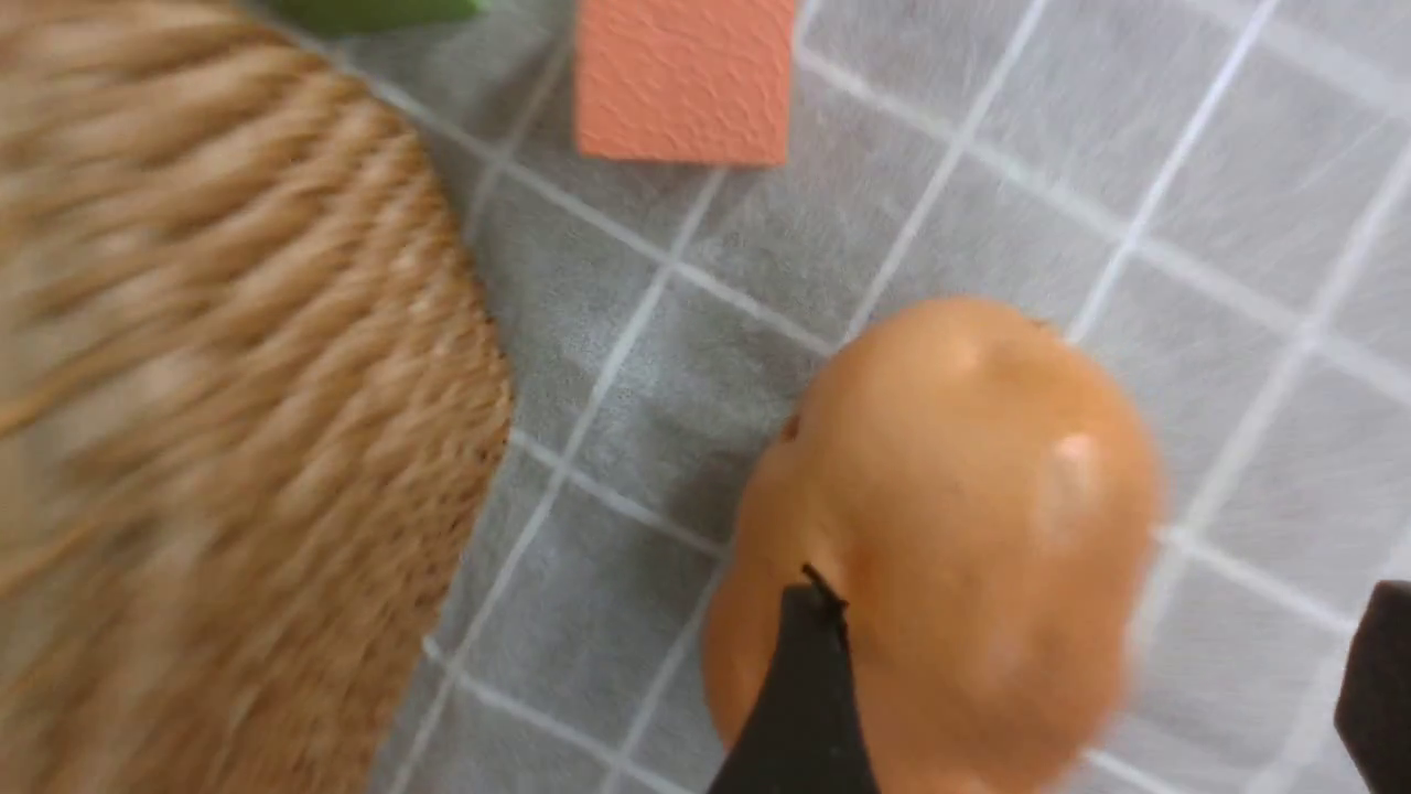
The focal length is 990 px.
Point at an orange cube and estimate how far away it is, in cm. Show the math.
Location: (685, 76)
Opposite edges: (573, 83), (789, 83)
Size in the image = 789 - 573 = 216 px
Real size ~ 3.3 cm
Distance from the camera = focal length * real size / size in the image = 990 * 3.3 / 216 = 15.1 cm
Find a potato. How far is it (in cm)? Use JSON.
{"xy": [949, 518], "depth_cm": 13.7}
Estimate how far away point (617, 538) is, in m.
0.200
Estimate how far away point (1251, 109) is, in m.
0.188
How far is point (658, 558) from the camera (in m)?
0.200
